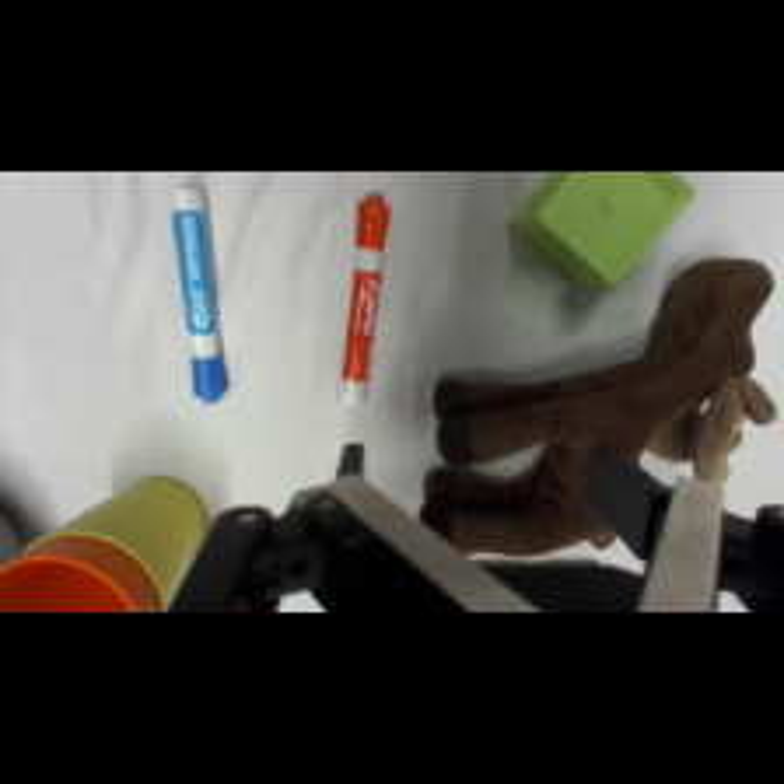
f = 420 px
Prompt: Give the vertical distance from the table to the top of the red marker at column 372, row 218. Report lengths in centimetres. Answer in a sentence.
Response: Measured up from the table, the highest point of the red marker at column 372, row 218 is at 1.5 cm.

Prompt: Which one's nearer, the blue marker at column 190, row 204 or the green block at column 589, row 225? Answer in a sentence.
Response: Of the blue marker at column 190, row 204 and the green block at column 589, row 225, nearest the camera position is the green block.

